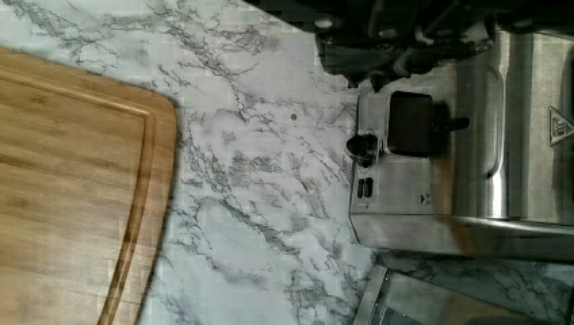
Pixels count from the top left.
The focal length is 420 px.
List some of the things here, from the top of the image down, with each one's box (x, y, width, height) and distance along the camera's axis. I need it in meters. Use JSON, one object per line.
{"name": "silver toaster", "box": [348, 31, 226, 230], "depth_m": 0.234}
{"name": "wooden cutting board", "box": [0, 49, 176, 276], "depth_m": 0.333}

